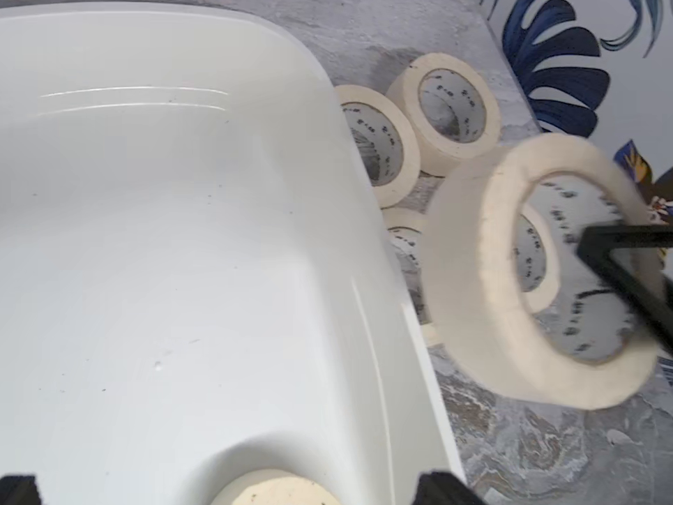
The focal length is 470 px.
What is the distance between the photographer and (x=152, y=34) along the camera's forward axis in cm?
32.8

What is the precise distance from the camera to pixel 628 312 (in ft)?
0.947

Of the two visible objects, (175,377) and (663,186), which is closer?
(175,377)

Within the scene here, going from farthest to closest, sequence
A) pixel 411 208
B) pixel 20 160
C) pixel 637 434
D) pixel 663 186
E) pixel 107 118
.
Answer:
1. pixel 663 186
2. pixel 637 434
3. pixel 411 208
4. pixel 107 118
5. pixel 20 160

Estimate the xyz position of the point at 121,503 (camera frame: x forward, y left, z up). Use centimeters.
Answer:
(29.8, 14.6, -16.0)

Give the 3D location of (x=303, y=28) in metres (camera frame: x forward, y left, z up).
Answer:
(0.492, 0.038, 0.221)

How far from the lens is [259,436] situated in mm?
356

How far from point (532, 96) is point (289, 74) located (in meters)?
0.429

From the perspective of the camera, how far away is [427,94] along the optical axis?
1.777 feet

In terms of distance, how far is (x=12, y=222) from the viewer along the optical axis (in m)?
0.306

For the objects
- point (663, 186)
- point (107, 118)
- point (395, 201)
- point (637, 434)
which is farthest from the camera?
point (663, 186)

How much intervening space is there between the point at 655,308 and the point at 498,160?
0.108m

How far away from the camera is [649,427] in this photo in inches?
21.51

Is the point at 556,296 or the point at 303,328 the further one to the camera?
the point at 303,328

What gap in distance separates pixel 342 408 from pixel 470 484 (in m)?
0.131

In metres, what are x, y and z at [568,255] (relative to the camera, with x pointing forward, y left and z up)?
(0.294, -0.121, -0.001)

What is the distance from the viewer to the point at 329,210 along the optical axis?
15.36 inches

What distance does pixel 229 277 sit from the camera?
378mm

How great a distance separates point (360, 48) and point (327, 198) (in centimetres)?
21.2

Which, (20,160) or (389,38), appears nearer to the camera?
(20,160)

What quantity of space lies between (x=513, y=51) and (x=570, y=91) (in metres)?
0.092

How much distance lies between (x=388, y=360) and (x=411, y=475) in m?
0.075

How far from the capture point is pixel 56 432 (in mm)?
288
